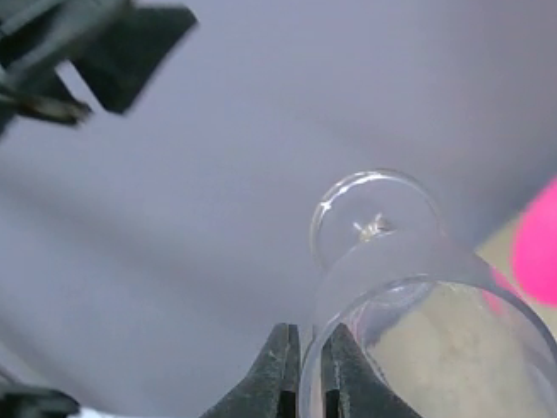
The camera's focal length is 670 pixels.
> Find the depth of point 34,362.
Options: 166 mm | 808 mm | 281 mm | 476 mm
808 mm
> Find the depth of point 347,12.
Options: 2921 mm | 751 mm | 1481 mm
751 mm
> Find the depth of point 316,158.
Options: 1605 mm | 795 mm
795 mm
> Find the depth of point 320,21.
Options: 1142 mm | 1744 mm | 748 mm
748 mm
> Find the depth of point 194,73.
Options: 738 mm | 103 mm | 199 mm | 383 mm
738 mm
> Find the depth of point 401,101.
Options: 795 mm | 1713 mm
795 mm
